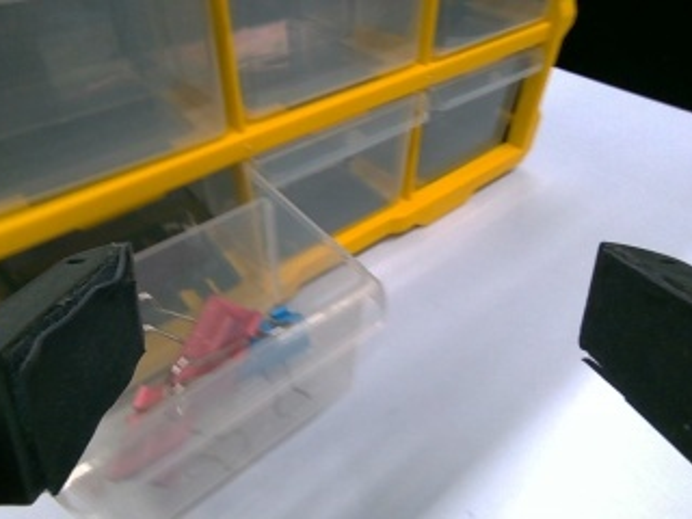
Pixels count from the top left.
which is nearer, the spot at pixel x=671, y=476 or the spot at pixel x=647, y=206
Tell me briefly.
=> It's the spot at pixel x=671, y=476.
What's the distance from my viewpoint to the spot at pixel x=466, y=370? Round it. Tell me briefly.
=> Its depth is about 10 inches.
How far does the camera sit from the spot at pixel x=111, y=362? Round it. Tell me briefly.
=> About 3 inches.
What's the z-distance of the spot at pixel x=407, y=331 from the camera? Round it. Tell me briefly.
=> The camera is 11 inches from the spot at pixel x=407, y=331.
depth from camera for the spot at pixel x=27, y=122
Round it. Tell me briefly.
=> Roughly 6 inches from the viewpoint.
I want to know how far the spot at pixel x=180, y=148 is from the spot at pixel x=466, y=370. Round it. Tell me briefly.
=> My estimate is 7 inches.
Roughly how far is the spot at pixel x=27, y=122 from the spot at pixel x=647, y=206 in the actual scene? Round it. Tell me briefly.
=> It comes to 16 inches.
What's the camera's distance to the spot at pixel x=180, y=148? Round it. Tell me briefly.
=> The spot at pixel x=180, y=148 sits about 8 inches away.
